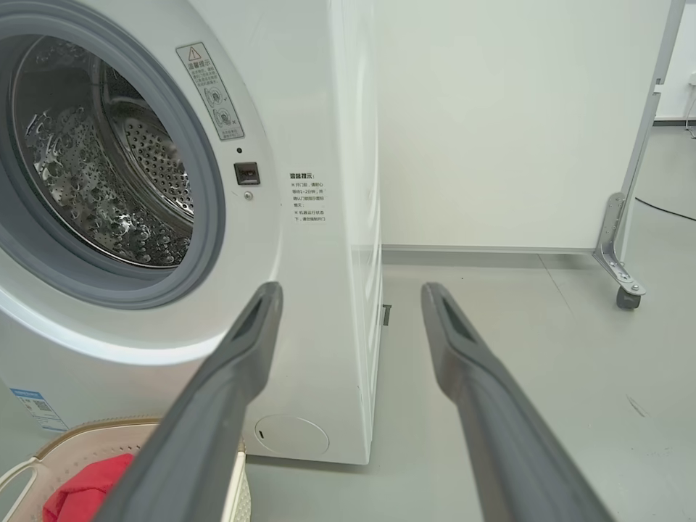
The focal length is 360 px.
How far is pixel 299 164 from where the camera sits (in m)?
0.299

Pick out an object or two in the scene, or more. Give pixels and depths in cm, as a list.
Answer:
- white panel (491, 122): 81.2 cm

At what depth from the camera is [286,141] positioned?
0.291 meters

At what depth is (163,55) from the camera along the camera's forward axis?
0.289 metres

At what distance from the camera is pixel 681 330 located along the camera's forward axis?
74.9cm

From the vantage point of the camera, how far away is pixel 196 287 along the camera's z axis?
1.297ft

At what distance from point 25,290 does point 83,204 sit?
22.5cm

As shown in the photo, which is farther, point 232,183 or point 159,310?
point 159,310

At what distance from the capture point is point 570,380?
25.71 inches

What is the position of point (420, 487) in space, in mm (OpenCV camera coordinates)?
(105, 329, 494)

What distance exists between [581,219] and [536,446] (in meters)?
0.998

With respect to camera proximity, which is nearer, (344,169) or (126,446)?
(344,169)

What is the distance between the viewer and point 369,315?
0.497 m

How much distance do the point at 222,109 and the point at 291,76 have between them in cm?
7.3

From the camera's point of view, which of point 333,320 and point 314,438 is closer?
point 333,320

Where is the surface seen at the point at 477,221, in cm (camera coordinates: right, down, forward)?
(33.1, -10.2, 93.4)

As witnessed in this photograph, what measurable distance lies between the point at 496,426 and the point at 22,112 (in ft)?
2.034

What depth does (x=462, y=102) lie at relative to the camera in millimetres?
801
